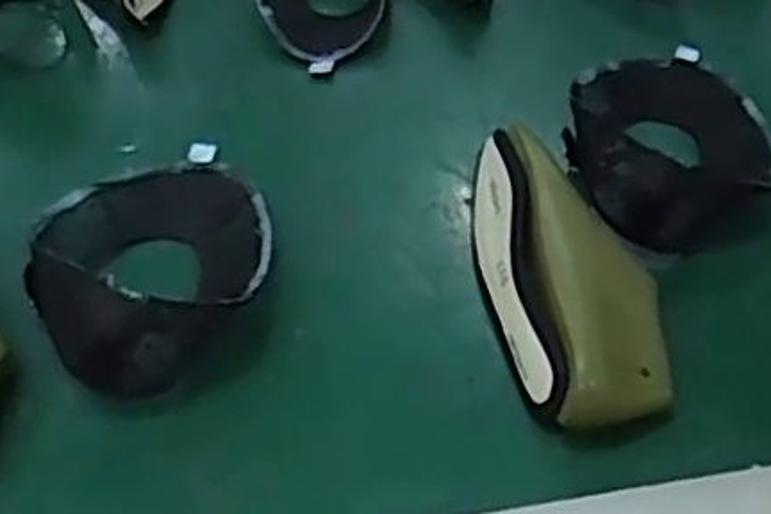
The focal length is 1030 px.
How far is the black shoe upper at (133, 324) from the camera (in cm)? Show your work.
Edge pixels: (24, 269), (270, 267)
Physical size ≈ 16.9 cm
Size in the image = √((270 - 24)² + (269 - 267)²) = 246 px
Distance = focal length × physical size / size in the image = 1030 × 16.9 / 246 = 70.8 cm
